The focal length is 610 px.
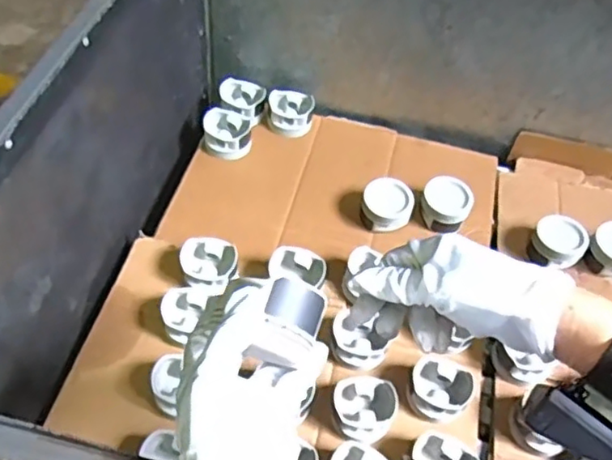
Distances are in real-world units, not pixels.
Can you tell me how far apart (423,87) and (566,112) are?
23.0 cm

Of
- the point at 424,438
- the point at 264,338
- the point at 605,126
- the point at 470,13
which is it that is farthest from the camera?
the point at 605,126

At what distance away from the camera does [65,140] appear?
65.6cm

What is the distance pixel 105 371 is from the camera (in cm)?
77.5

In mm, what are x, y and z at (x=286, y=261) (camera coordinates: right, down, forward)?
(-27, 44, 846)

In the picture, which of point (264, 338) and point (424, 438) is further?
point (424, 438)

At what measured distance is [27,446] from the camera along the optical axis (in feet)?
1.287

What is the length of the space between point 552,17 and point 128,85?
0.591m

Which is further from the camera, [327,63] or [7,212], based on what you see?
[327,63]

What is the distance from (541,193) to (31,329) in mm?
781

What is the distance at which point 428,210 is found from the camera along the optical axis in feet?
3.034

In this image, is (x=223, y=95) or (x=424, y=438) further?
(x=223, y=95)

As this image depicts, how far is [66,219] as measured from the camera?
0.718m

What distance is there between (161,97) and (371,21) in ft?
1.105

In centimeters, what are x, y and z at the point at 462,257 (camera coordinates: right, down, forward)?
(10.3, 1.8, 40.5)

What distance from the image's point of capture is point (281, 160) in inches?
39.60

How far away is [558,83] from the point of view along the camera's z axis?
942 millimetres

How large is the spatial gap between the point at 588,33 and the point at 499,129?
209 mm

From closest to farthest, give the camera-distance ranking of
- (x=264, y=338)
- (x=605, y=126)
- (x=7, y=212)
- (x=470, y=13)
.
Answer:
(x=264, y=338) < (x=7, y=212) < (x=470, y=13) < (x=605, y=126)

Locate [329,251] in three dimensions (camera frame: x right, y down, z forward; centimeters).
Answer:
(3.4, 3.2, 91.0)

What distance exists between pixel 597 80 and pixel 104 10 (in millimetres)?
706

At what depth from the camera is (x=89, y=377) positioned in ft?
2.523

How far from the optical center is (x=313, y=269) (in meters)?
0.844
